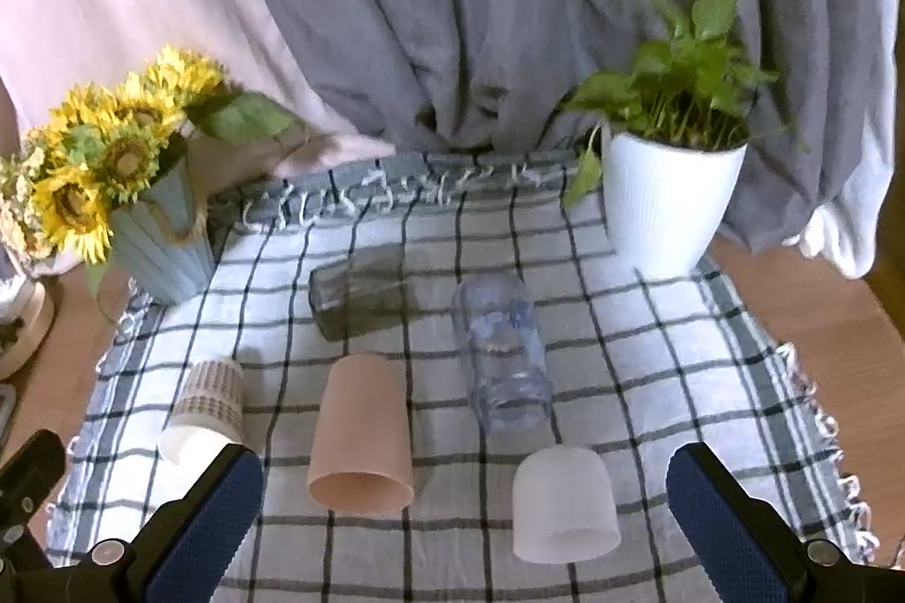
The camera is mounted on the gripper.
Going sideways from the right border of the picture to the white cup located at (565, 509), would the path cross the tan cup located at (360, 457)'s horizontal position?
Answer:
no
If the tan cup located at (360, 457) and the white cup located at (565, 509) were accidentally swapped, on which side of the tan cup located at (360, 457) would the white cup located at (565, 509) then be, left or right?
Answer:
left
